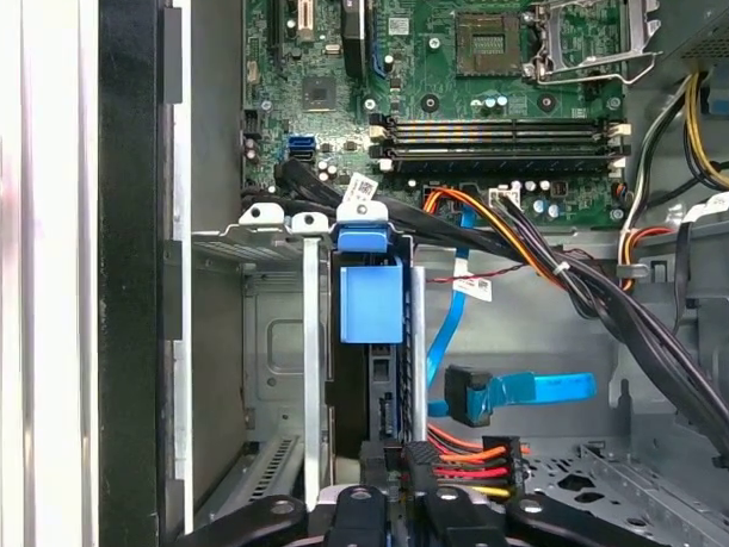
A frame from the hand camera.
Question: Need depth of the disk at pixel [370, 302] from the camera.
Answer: Around 16.3 cm

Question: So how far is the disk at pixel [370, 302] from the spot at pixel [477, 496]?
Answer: Around 7.1 cm

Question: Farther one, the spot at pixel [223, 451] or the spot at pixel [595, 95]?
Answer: The spot at pixel [595, 95]

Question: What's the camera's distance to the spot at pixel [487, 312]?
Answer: Around 32.1 cm

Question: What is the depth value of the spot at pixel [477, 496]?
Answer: Around 11.3 cm

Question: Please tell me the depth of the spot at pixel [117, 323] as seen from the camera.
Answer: Around 14.6 cm

